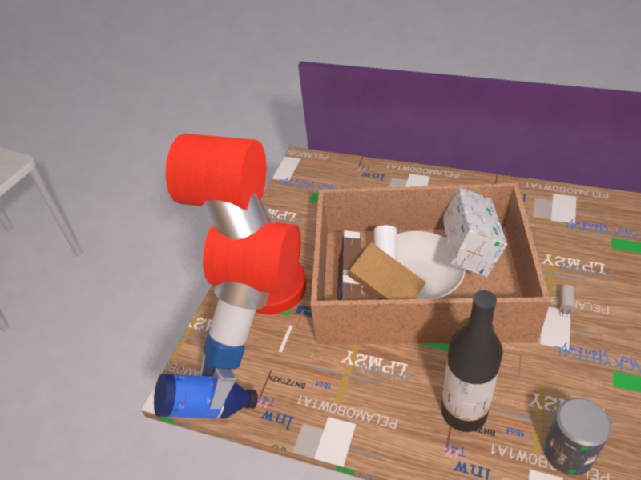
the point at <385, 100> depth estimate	1520 mm
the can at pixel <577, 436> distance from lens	835 mm
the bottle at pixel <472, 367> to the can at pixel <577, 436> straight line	177 mm
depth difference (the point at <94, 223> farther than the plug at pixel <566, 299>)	1327 mm
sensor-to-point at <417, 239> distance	1228 mm
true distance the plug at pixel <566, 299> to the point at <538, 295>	106 mm
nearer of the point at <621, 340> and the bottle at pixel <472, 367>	the bottle at pixel <472, 367>
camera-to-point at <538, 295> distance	1029 mm
